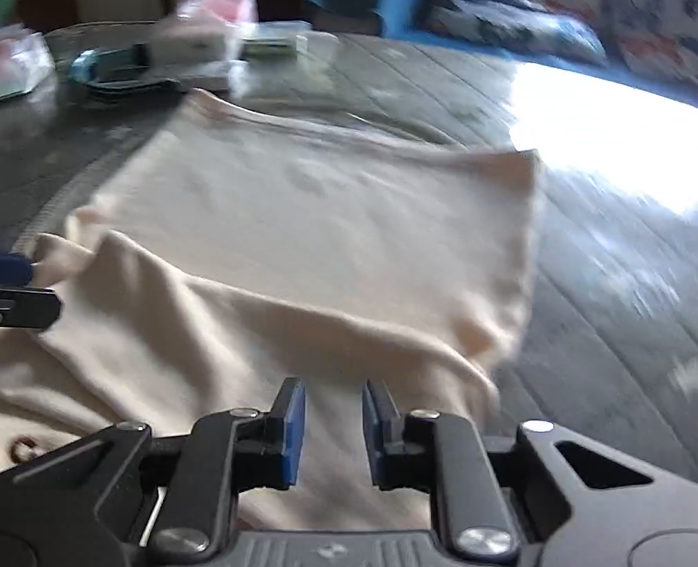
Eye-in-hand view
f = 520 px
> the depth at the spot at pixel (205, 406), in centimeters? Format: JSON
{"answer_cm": 18.8}
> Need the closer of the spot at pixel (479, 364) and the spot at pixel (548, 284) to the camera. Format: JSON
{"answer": "spot at pixel (479, 364)"}
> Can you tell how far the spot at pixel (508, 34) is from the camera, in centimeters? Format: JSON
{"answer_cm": 146.1}
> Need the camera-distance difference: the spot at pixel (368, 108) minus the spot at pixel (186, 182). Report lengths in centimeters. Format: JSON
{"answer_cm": 8.2}
